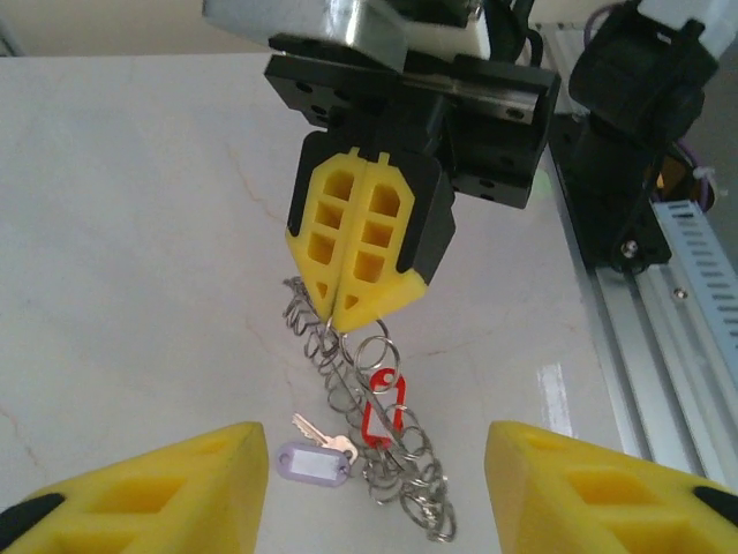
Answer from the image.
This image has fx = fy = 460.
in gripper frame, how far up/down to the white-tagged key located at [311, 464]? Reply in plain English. The up/down offset of the white-tagged key located at [311, 464] from the tool axis, in the gripper frame, is 162 millimetres down.
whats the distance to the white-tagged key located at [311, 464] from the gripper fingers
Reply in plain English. The fingertips are 217 millimetres from the white-tagged key located at [311, 464].
